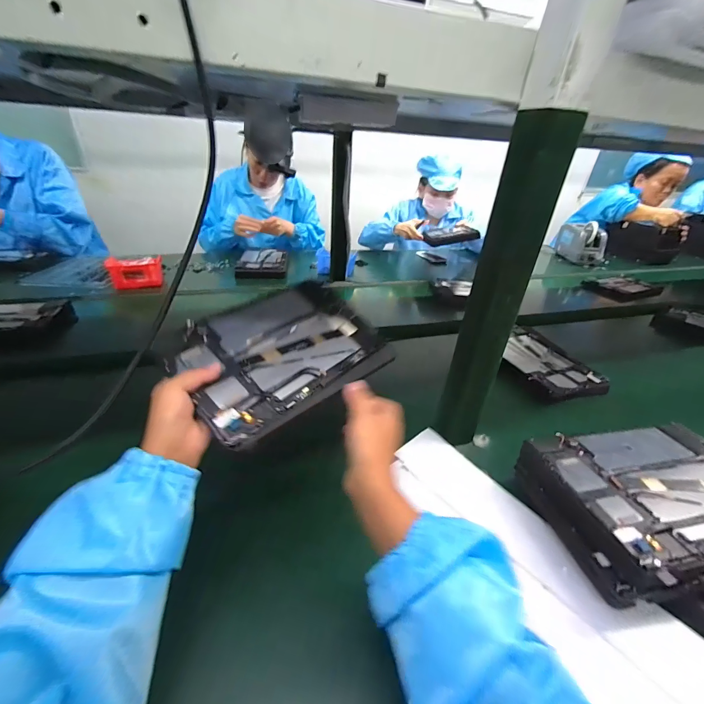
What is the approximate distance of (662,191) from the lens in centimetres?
153.7

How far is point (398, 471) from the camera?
0.44 meters

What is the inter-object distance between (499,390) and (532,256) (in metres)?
0.37

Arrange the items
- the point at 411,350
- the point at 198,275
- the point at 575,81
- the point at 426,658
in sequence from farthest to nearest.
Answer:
the point at 198,275, the point at 411,350, the point at 575,81, the point at 426,658

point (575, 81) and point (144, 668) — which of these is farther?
point (575, 81)

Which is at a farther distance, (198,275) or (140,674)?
(198,275)

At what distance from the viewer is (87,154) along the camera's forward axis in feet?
5.60

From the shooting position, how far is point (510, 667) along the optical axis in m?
0.20

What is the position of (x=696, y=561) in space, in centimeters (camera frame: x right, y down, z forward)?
(28.8, 17.5, 28.0)

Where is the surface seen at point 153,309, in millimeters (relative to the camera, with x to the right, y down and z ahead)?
(-578, -125, 976)

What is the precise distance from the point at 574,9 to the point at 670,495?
1.441 feet

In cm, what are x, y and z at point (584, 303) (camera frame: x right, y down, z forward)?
(102.7, -21.4, 148.0)

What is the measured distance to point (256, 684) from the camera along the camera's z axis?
380mm

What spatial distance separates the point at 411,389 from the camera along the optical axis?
2.167ft

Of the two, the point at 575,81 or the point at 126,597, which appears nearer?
the point at 126,597

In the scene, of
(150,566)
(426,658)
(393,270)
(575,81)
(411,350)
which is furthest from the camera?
(393,270)

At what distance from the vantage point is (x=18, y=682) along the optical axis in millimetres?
190

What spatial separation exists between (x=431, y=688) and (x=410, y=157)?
1.57m

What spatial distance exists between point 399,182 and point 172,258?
0.97m

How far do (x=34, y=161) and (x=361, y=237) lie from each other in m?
1.13

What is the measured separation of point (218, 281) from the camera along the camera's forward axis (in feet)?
3.54

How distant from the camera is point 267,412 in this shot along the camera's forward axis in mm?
329

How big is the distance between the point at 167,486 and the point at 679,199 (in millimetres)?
2720
